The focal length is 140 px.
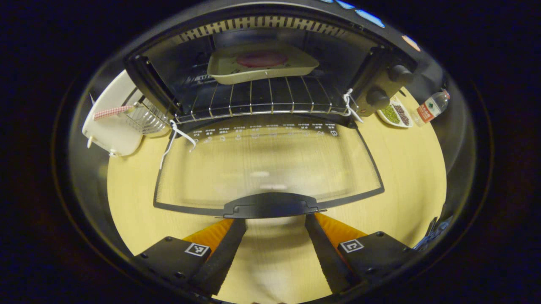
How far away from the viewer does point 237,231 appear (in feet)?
0.38

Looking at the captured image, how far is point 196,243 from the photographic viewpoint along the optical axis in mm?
67

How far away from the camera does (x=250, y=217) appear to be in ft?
0.36

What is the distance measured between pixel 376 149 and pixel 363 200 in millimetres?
109

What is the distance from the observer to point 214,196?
161 mm

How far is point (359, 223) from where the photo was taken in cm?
14.7

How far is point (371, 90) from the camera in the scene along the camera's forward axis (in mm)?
128

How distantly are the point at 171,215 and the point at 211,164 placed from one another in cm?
12.2

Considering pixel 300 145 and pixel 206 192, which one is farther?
pixel 300 145

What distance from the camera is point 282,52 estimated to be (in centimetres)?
18.1

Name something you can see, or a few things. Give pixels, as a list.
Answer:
- wooden bench (406, 169)
- white toaster (112, 126)
- wire basket (146, 118)
- wire rack (262, 99)
- plastic bottle (431, 107)
- electric oven (270, 67)

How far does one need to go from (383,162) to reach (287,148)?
18.6cm

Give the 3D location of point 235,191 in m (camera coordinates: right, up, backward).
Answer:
(-0.046, -0.054, -0.165)

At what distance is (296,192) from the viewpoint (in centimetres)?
16.6

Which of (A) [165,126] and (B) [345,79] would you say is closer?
(B) [345,79]

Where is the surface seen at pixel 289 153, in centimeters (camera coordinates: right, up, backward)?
(2.6, 0.2, -18.5)

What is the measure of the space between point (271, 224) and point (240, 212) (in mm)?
63
